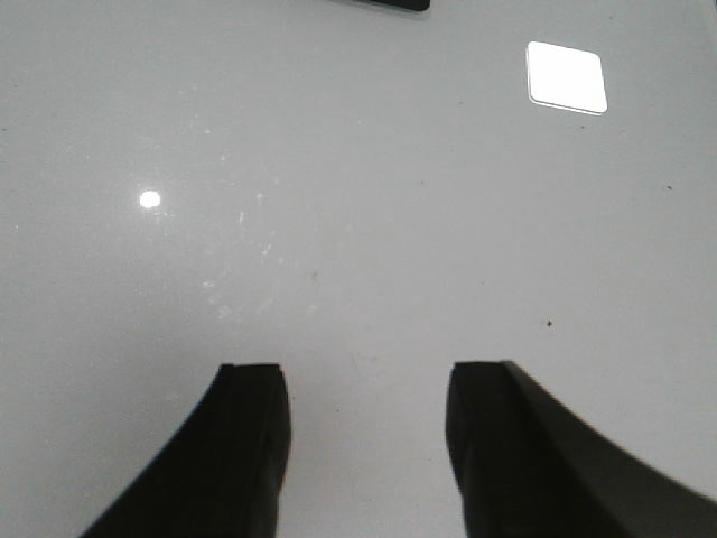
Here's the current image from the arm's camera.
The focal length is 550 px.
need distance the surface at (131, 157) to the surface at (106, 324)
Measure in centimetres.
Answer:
approx. 11.3 centimeters
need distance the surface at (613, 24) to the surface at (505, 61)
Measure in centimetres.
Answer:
approx. 12.7 centimeters
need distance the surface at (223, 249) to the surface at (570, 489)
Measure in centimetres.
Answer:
approx. 28.7 centimeters
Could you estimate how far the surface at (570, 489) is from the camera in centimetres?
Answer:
approx. 7.5 centimeters
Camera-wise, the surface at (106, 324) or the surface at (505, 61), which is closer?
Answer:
the surface at (106, 324)
